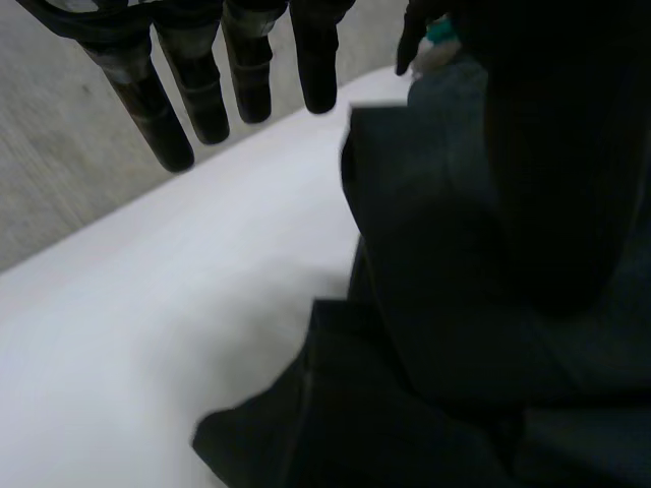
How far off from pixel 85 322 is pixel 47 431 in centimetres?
10.4

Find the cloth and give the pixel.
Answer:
(437, 306)

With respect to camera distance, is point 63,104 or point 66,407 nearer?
point 66,407

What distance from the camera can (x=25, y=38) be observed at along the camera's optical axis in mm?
460

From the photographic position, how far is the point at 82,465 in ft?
0.612

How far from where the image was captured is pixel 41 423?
22.0cm

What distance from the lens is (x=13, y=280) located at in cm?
44.4

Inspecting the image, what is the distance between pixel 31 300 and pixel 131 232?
116mm

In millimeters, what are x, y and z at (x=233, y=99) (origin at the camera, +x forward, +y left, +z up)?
(649, 152, 242)

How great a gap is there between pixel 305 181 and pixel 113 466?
0.290 m

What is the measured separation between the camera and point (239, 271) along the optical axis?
292mm

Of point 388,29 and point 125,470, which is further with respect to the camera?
point 388,29

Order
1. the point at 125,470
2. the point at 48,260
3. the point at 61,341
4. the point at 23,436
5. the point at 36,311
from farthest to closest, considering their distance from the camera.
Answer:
1. the point at 48,260
2. the point at 36,311
3. the point at 61,341
4. the point at 23,436
5. the point at 125,470

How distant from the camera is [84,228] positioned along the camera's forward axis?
535mm

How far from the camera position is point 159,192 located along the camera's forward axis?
560mm

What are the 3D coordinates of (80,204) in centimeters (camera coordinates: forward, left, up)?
(52.9, 32.8, 5.7)

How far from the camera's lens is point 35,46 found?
0.467m

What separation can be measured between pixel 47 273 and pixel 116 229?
88mm
